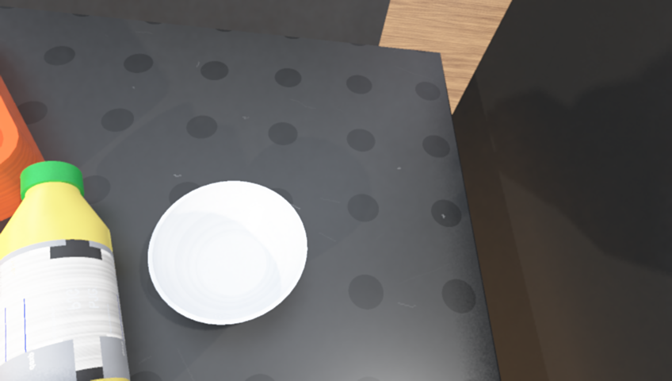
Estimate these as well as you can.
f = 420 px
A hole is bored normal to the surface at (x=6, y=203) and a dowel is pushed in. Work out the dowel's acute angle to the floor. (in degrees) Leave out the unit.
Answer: 0
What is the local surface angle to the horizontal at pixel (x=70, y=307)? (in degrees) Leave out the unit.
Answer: 29
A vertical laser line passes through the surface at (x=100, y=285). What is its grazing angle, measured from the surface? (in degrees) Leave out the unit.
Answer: 30
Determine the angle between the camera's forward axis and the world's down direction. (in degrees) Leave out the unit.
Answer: 33
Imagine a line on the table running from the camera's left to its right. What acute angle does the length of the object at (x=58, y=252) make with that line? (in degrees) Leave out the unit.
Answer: 69
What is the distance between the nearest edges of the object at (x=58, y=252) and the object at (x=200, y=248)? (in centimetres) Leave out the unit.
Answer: 1.8
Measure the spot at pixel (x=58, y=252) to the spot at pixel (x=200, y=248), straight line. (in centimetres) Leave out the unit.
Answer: 7.4
